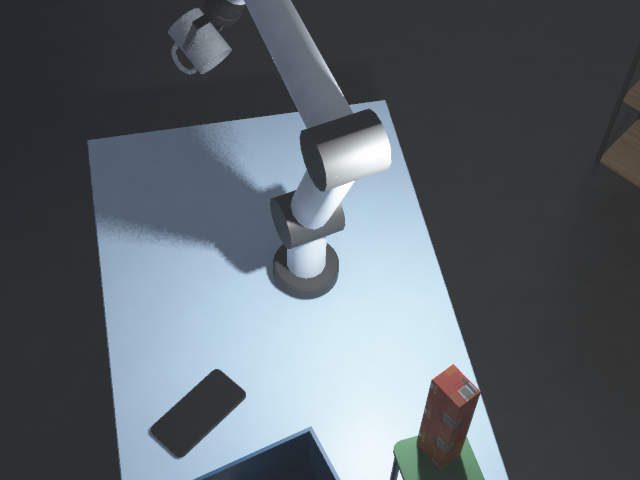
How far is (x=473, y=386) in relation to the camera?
4.128ft

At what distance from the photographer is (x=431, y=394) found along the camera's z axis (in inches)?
50.64

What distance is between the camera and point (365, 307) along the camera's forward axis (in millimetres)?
1872

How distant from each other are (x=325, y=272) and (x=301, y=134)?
18.29 inches

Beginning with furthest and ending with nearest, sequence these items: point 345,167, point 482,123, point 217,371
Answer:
point 482,123, point 217,371, point 345,167

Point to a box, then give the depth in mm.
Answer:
(447, 415), 1280 mm

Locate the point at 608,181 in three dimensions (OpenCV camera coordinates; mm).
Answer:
(797, -162, 2862)

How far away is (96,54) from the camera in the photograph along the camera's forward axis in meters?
3.096

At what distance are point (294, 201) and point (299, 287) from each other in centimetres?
22.5

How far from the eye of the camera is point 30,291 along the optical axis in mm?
2609

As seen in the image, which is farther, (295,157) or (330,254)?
(295,157)

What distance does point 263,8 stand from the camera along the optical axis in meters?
1.689

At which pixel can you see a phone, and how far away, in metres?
(198, 413), 1.734 metres

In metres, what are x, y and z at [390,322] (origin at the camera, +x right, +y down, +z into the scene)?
(0.126, 0.148, 1.855)

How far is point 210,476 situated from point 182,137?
2.585 feet

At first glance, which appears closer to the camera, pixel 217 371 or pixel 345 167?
pixel 345 167

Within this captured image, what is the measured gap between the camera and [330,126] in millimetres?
1429

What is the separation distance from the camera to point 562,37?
318.8cm

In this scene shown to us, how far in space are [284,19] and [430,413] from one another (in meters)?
0.689
